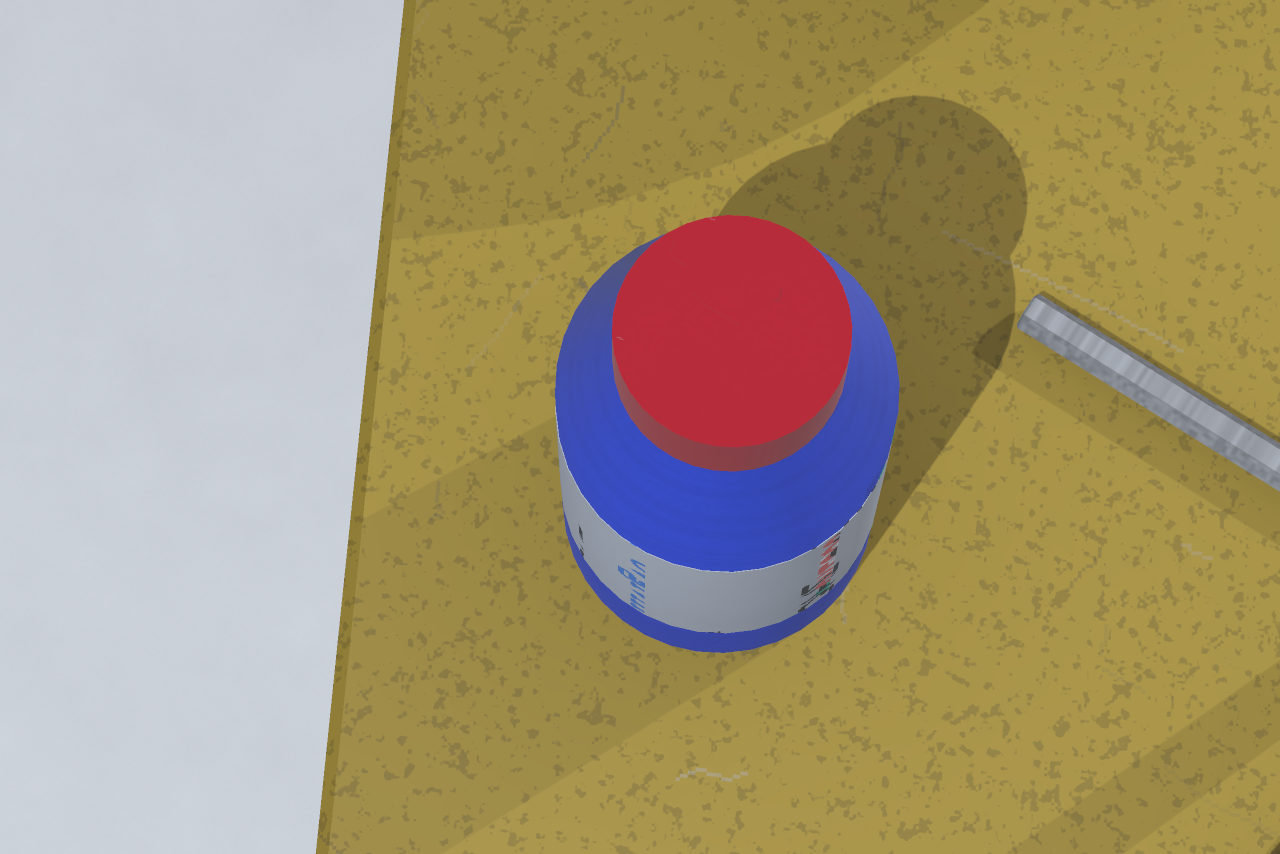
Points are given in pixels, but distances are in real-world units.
The distance of point 821,601 from point 337,496 is about 85.6 cm.
The camera's distance to the bottle at 723,433 comes out to 54.4 cm.
The depth gap between point 590,698 and the farther point 313,540 is 83.5 cm.
